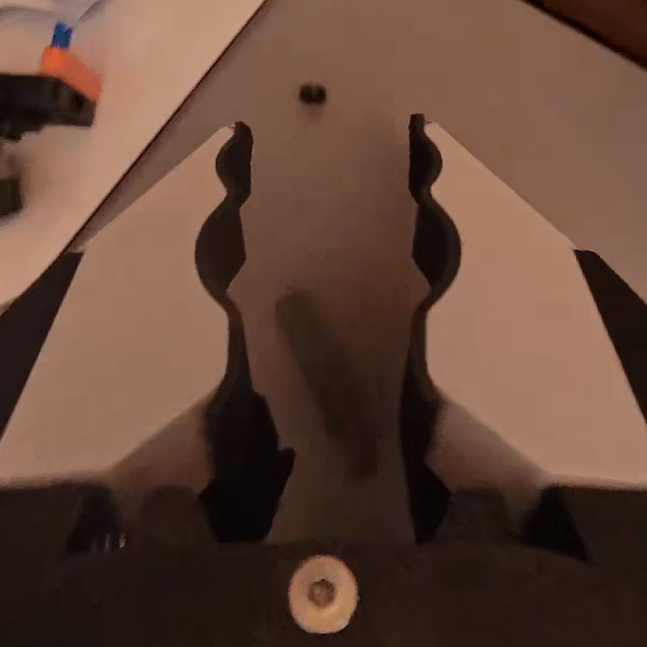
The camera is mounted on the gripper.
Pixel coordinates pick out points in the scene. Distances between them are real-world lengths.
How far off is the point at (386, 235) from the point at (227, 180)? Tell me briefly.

Looks like 6.5 centimetres.

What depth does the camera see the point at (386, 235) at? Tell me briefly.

Roughly 16.4 centimetres.

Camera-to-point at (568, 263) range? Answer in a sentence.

It's 9.0 centimetres away.

